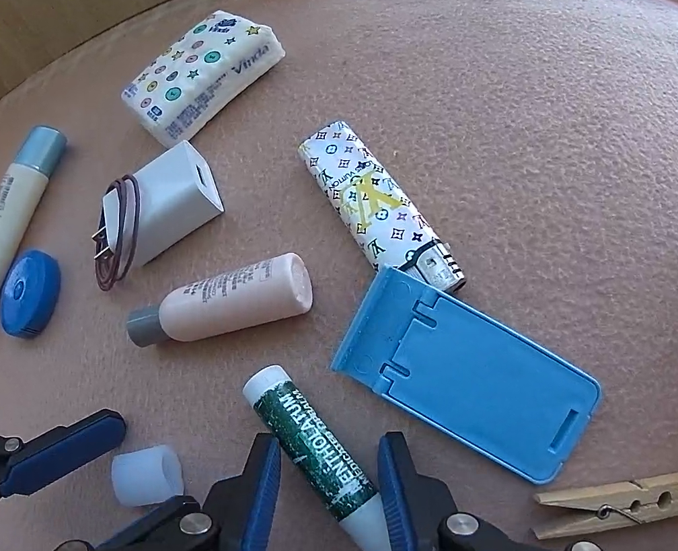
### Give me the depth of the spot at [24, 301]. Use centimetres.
17.5 cm

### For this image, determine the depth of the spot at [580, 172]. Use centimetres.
13.4 cm

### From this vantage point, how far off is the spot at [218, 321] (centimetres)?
13.4 cm

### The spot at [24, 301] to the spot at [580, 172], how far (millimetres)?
265 mm

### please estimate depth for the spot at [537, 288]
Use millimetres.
125 mm

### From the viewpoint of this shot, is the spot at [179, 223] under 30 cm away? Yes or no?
Yes

